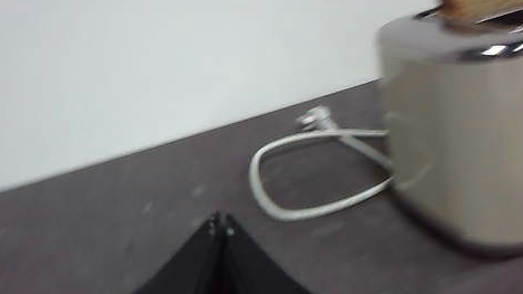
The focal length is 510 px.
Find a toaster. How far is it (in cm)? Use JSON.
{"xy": [476, 92], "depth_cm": 35.1}
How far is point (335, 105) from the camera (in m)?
0.806
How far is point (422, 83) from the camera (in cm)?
38.7
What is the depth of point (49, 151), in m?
0.777
